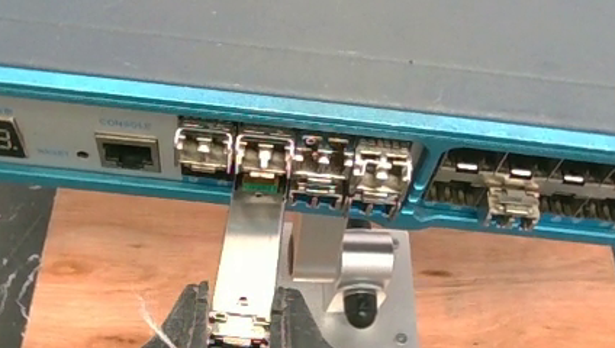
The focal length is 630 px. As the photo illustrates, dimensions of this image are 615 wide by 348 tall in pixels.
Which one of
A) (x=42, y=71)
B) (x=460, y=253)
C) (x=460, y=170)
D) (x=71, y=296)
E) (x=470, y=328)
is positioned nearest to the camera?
(x=42, y=71)

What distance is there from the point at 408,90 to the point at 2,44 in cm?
9.4

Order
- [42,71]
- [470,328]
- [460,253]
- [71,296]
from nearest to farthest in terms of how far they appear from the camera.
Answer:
[42,71], [71,296], [470,328], [460,253]

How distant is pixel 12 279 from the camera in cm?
43.7

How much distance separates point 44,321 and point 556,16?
37.0 cm

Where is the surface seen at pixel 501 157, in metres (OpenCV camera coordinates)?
(0.049, -0.004, 0.162)

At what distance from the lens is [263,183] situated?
6.18 inches

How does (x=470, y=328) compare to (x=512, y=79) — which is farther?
(x=470, y=328)

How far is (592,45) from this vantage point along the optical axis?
0.168m

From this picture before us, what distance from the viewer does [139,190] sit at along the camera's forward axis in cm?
17.1

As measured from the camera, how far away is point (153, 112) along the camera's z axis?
14.3 centimetres

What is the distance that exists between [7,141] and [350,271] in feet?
0.904

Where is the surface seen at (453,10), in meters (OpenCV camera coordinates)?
(0.038, -0.042, 0.170)

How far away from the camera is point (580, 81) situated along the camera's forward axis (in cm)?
15.9

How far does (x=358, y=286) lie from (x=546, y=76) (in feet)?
0.876

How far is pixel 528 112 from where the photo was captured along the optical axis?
150 mm

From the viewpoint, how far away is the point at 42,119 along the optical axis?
14.9cm

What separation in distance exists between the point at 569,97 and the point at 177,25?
0.313 ft

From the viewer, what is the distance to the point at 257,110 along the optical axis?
0.141m

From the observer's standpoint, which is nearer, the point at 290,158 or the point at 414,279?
the point at 290,158

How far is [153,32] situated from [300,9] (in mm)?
38

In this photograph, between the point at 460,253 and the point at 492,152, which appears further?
the point at 460,253

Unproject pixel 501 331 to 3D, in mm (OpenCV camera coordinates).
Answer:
(142, 116, 460)
